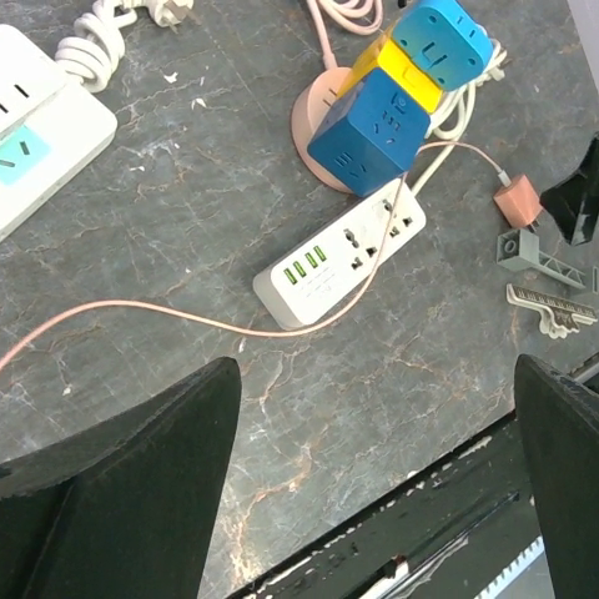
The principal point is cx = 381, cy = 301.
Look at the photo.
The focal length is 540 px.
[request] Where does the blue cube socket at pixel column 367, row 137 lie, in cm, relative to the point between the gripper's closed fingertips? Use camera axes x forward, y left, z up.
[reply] [22.1, 0.8, 13.1]
